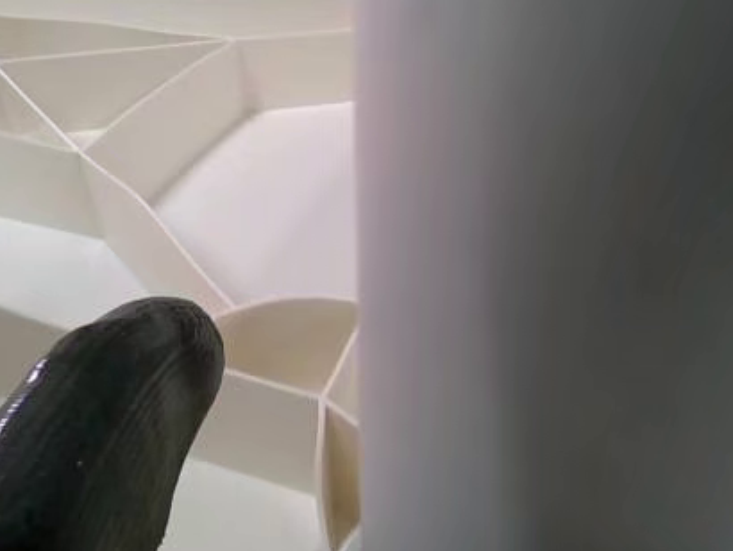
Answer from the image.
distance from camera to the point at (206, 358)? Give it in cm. About 9.2 centimeters.
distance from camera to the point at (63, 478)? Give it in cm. About 6.2 centimeters.
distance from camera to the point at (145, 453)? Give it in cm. About 7.3 centimeters.
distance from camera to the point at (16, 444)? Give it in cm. About 6.2 centimeters.
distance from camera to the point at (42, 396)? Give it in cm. About 6.7 centimeters.
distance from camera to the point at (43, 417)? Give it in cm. About 6.5 centimeters.
